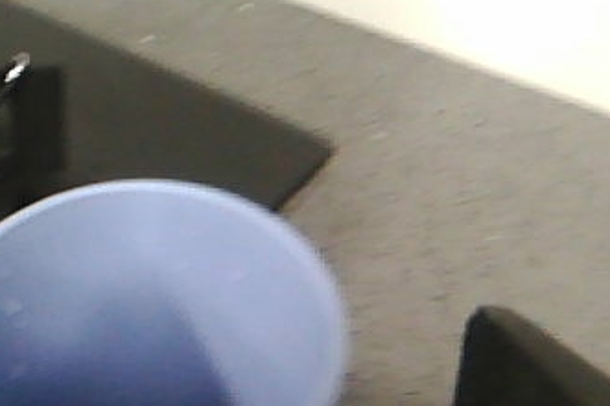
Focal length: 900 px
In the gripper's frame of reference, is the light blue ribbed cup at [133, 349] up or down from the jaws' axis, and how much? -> down by 6.1 cm
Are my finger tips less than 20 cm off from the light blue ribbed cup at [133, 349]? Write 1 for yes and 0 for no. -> 1
